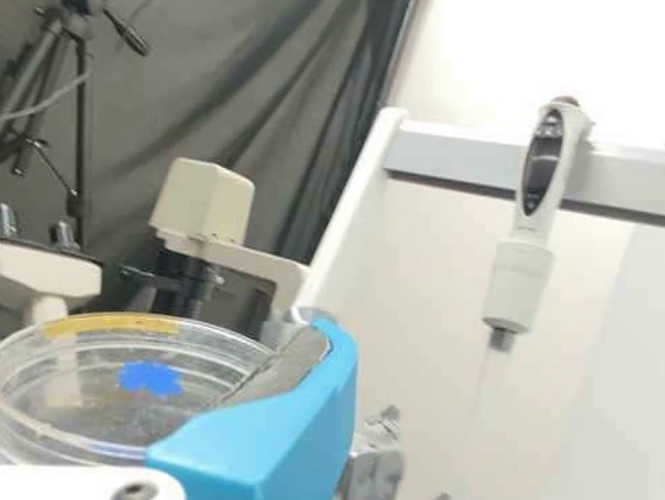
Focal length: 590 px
Which one's further back, the spot at (385, 458) or the spot at (23, 189)? Tell me briefly. Answer: The spot at (23, 189).
Checking: how far is the spot at (410, 402) from my camera right now? No need to be exact. Tell me briefly. Answer: It's 4 ft away.
What distance separates the spot at (269, 191) from the camera? No need to be exact. Tell me briefly. Answer: Looks like 4 ft.
Is the camera more than 3 ft away from the spot at (400, 373)? (yes/no) Answer: yes
What's the distance to the spot at (510, 36) from the camera position? No need to be exact. Tell me briefly. Answer: I'd estimate 4 ft.
So how far is the spot at (385, 458) from the spot at (510, 36)? No need to be exact. Tell me briefly. Answer: Roughly 3 ft in a straight line.
The spot at (302, 108) — depth? No need to be exact. Tell me briefly. Answer: The spot at (302, 108) sits about 4 ft away.
